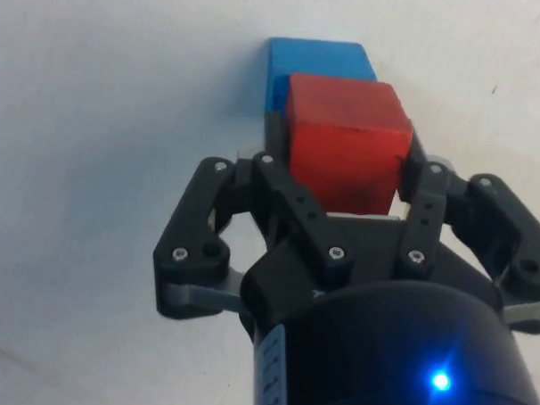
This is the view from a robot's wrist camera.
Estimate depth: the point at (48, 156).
33.8 cm
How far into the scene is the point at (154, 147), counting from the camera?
33.5 cm
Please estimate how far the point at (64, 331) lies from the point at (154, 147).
18.8 cm
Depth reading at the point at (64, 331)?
42.9 cm
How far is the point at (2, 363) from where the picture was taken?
45.0 cm
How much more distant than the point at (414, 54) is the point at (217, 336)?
13.1 cm
